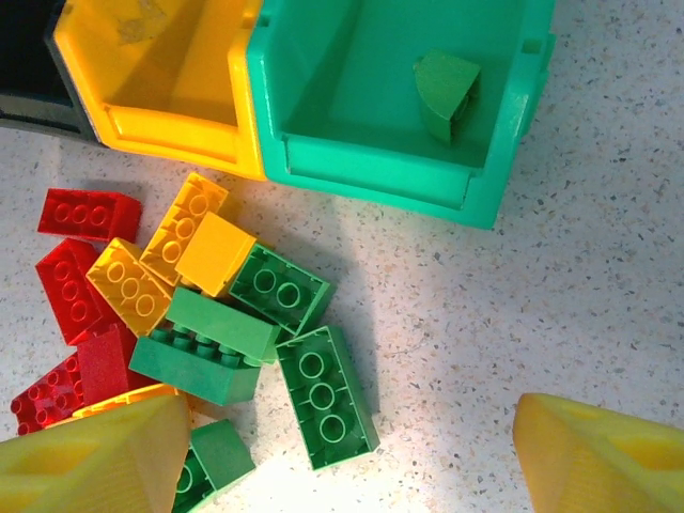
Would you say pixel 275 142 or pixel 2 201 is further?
pixel 2 201

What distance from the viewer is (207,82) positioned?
0.28 metres

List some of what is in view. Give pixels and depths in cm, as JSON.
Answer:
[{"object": "green bin", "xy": [363, 176], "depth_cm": 20.3}, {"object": "green brick", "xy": [326, 397], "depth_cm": 21.2}]

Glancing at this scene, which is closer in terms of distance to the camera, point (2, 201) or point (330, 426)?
point (330, 426)

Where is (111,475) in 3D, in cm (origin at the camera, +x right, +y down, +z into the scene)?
(-3.6, 3.4, 6.5)

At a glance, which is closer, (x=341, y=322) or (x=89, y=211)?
(x=341, y=322)

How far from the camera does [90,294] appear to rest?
0.26m

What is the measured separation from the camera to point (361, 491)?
0.701 feet

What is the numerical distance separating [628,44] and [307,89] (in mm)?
169

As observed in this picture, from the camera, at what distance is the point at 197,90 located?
286mm

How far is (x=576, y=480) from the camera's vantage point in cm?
7.0

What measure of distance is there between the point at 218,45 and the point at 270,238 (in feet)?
0.48

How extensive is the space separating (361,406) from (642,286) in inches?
5.72

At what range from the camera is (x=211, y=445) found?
0.690ft

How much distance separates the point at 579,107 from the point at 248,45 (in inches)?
6.68

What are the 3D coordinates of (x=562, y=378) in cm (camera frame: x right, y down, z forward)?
(10.4, 5.6, 19.7)

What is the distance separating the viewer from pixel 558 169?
215mm

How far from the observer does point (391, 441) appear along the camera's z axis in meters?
0.21
